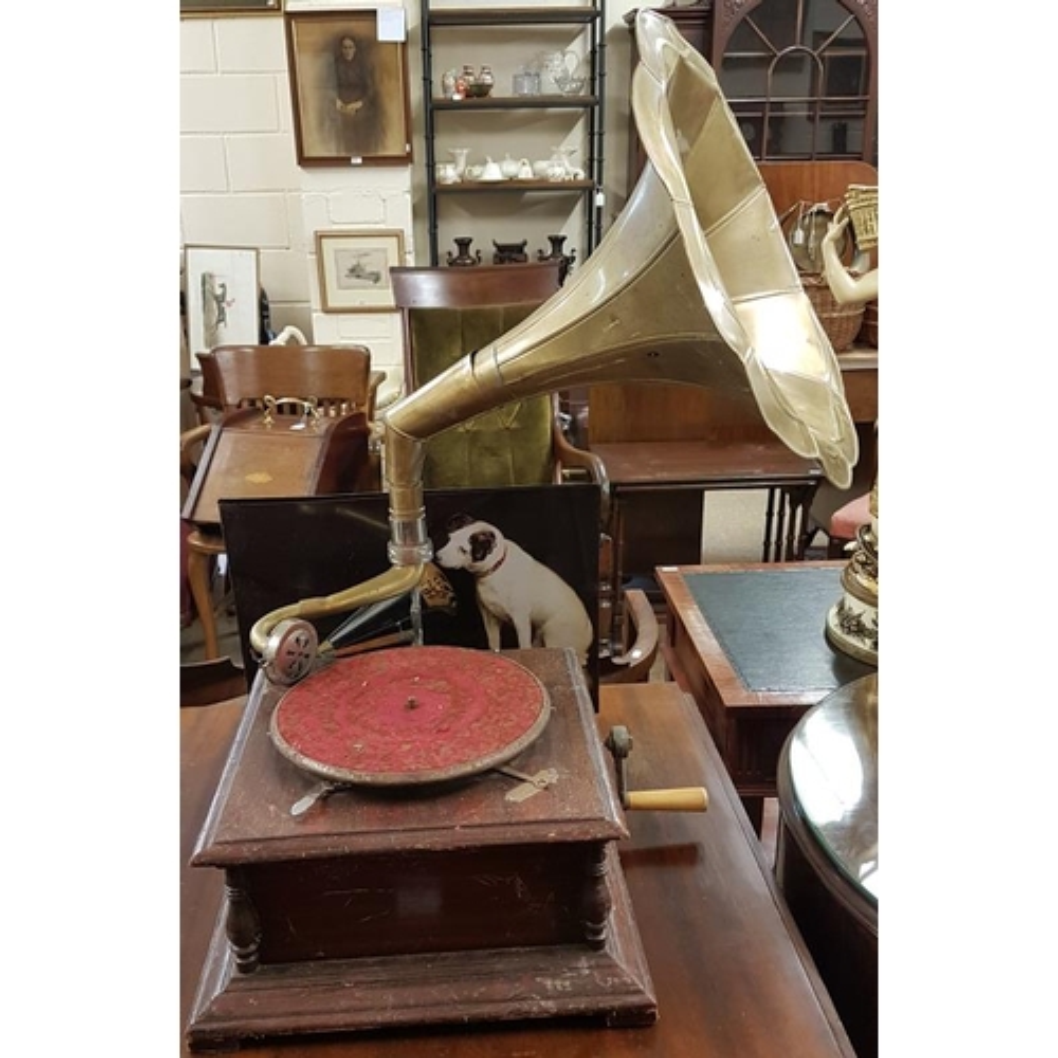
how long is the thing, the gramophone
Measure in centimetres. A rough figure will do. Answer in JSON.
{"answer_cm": 96}

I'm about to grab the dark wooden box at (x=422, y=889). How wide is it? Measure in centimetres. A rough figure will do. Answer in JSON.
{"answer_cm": 38}

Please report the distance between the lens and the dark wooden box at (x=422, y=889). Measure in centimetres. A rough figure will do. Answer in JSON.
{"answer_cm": 134}

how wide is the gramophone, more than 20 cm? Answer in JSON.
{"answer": true}

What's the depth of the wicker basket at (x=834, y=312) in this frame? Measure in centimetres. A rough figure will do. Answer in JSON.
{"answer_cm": 391}

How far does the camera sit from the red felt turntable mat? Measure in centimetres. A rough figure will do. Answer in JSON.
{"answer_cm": 141}

